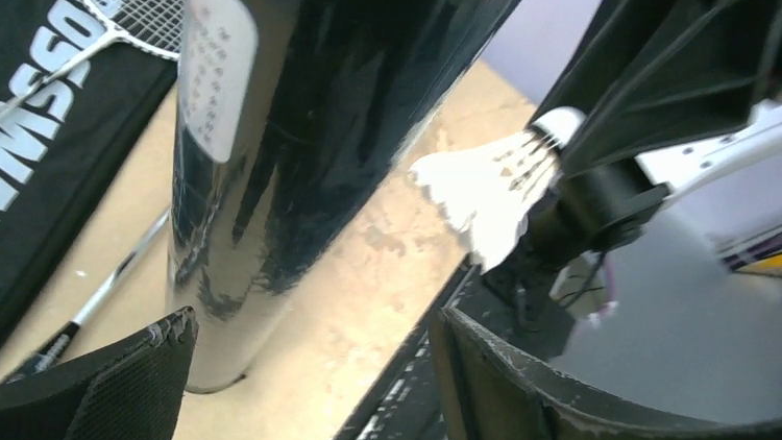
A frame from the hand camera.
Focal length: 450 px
the shuttlecock lateral side = right
depth of the shuttlecock (centimetres) = 20.4
